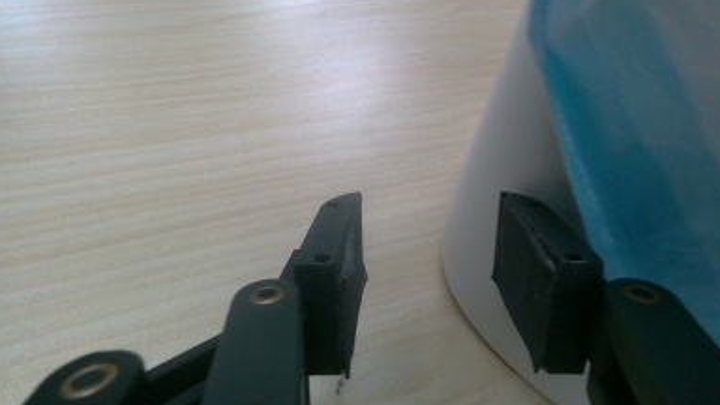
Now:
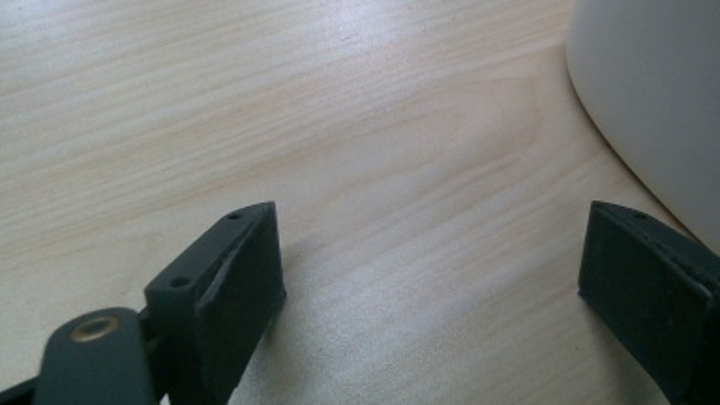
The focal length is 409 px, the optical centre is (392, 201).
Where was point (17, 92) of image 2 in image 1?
[50, 252]
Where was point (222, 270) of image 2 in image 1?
on the gripper
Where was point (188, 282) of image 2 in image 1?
on the gripper
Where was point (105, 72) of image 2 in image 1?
[138, 241]
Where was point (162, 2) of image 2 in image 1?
[201, 174]
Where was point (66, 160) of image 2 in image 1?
[85, 336]
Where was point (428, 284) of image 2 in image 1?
out of view
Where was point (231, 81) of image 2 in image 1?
[255, 270]
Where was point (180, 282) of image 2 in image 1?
on the gripper
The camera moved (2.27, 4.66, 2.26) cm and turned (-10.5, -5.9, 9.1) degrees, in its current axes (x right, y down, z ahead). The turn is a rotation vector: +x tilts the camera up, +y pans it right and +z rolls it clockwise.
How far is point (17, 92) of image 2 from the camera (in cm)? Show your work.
Match in image 1: (50, 252)
Lens distortion: small
Corrected for the turn = (50, 252) rotated by (10.5, 5.9, -9.1) degrees = (126, 222)
Parallax in y = 222 − 92 = 130 px
Pixels from centre = 222 − 201 = 21 px
Depth = (focal length × move down − pixels from centre × move ahead) / parallax = (409 × 4.66 − 21 × 2.26) / 130 = (1905.94 − 47.46) / 130 = 1858.48 / 130 = 14.3 cm
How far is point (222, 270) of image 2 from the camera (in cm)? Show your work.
Match in image 1: it moves with the camera, so can't triangulate
Estimated depth ≈ 7.1 cm
